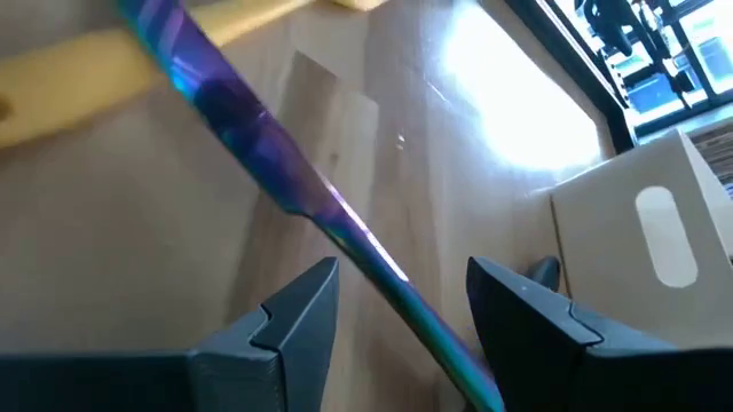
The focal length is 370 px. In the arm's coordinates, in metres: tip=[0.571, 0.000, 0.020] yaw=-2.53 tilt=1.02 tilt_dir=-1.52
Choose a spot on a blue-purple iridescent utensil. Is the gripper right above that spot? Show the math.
Blue-purple iridescent utensil: pixel (255, 139)
Going straight down, the gripper lands at: (364, 281)
Offset right in the picture ~ -0.051 m
Offset up in the picture ~ 0.023 m
Picture right, in the arm's axes = (cos(yaw), sin(yaw)) = (cos(-2.53), sin(-2.53)) = (-0.819, -0.574)
Picture up, in the arm's axes = (-sin(yaw), cos(yaw)) = (0.574, -0.819)
Move = offset right * picture right + offset up * picture up = -0.051 * (-0.819, -0.574) + 0.023 * (0.574, -0.819) = (0.055, 0.010) m
New position = tip + move = (0.571, 0.000) + (0.055, 0.010) = (0.626, 0.010) m
Length of the move = sqrt(0.055**2 + 0.010**2) = 0.056 m
Lined up (within 0.02 m)? 0.056 >= 0.02, so no
